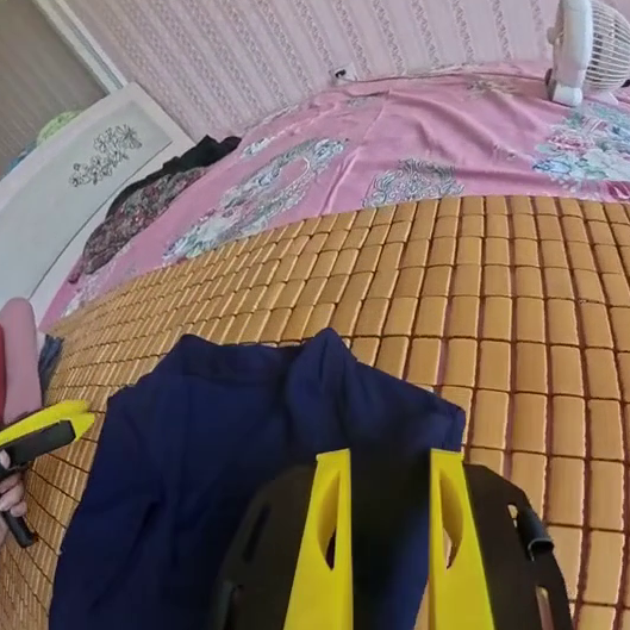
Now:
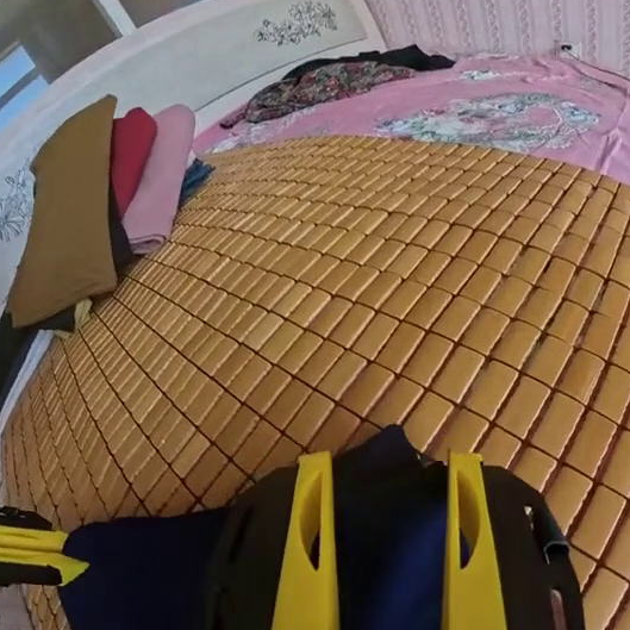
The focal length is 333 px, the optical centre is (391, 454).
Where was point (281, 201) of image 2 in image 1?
[100, 368]
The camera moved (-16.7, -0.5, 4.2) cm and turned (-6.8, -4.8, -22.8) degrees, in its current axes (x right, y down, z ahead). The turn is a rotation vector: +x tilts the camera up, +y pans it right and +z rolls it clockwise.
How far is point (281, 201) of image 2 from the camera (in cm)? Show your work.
In image 1: (100, 368)
Lens distortion: too large to triangulate
Depth by eye: about 32.9 cm
